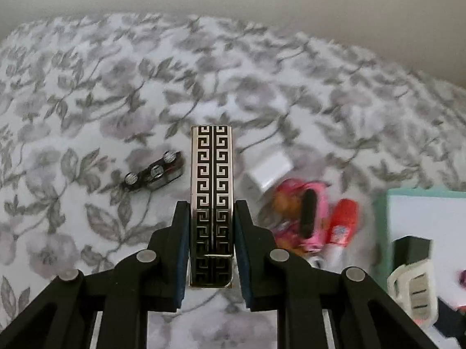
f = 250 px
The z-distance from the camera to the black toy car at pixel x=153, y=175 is 244mm.
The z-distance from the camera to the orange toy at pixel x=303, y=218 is 202mm.
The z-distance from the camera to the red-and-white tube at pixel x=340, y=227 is 216mm.
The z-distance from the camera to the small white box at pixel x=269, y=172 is 230mm.
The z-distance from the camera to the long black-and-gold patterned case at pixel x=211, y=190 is 107mm.
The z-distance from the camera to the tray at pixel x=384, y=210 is 214mm.
